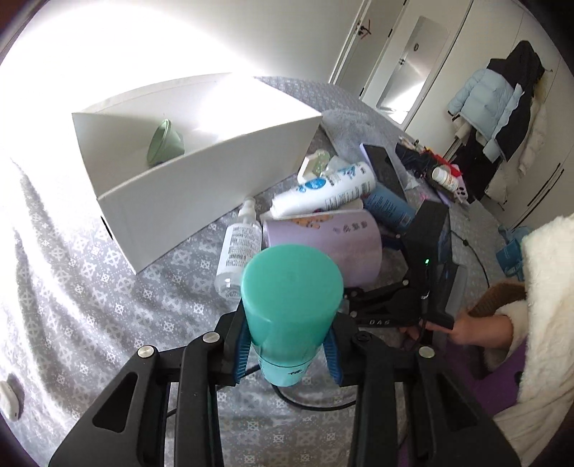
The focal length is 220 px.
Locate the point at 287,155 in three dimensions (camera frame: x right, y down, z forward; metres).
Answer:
(0.002, -0.122, 0.316)

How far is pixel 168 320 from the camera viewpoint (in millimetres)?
200

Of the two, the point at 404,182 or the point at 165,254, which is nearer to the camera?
the point at 165,254

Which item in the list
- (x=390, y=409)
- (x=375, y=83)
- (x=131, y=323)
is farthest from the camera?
(x=375, y=83)

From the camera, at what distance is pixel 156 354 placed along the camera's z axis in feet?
0.206

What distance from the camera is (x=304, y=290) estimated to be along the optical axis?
0.078 m

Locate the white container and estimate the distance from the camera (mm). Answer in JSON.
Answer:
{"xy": [201, 158], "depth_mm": 184}

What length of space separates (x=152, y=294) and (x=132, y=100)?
0.266 m

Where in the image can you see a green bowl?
(163,144)

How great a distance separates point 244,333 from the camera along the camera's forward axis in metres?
0.086

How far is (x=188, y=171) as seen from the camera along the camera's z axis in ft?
0.603

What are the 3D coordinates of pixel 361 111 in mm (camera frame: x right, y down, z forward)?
(316, -522, 772)

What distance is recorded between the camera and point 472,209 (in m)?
0.663

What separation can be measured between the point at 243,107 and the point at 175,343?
38.1cm

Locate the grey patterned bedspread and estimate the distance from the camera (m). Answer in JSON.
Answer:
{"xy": [108, 287], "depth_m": 0.188}

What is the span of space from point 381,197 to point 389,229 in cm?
6.4

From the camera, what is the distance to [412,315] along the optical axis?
0.194m

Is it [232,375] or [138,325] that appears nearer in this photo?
[232,375]

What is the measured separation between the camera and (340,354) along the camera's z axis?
7.0 centimetres

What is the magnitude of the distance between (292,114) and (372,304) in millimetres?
289
